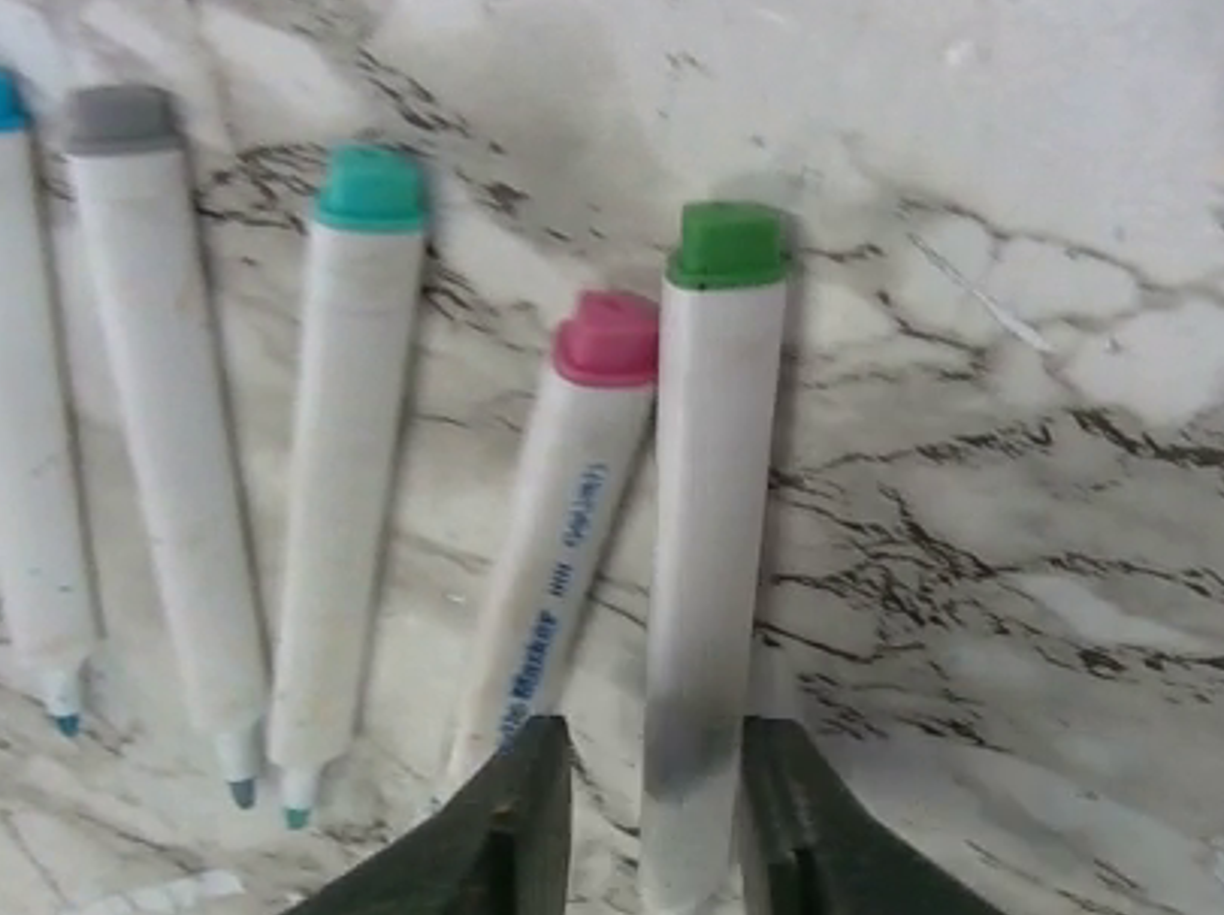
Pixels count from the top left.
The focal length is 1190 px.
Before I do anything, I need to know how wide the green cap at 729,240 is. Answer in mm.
11
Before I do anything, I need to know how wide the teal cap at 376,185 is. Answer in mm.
11
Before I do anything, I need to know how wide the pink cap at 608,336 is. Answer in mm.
11
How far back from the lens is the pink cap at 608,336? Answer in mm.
129
